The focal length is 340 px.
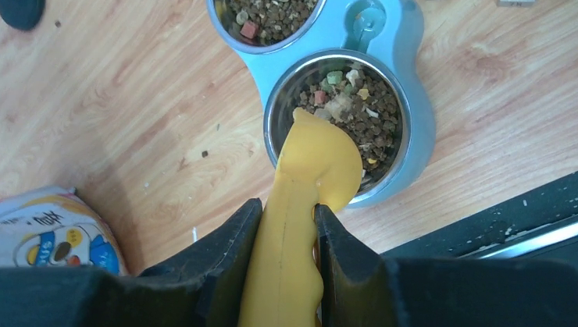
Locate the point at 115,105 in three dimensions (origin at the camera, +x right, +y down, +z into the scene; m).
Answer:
(-0.246, -0.082, 0.485)

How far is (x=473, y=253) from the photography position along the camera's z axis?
31.6cm

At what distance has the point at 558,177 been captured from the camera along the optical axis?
0.865ft

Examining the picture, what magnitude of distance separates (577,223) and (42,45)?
0.728 meters

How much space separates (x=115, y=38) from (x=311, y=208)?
1.505ft

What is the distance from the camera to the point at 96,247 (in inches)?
16.57

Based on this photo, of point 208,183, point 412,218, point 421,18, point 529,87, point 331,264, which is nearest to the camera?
point 331,264

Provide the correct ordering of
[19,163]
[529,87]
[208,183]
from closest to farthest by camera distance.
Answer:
1. [529,87]
2. [208,183]
3. [19,163]

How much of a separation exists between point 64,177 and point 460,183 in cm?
58.7

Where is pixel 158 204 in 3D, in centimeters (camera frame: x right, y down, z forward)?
(-18.0, 5.7, 47.1)

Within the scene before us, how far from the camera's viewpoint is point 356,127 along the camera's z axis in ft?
0.986

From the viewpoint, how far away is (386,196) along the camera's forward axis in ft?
0.971

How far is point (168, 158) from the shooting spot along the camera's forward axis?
0.453 metres

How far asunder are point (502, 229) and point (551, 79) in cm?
13.6

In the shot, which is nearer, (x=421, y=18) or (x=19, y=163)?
(x=421, y=18)

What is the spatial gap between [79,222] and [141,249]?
10.5 cm

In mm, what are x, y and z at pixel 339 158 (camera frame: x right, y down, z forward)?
(28, -3, 182)

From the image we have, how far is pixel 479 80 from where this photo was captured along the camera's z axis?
0.282 metres

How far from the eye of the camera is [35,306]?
32mm

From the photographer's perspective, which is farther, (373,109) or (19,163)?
(19,163)

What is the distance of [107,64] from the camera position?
1.587 feet

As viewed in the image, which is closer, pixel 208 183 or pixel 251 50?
pixel 251 50

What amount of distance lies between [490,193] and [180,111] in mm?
361
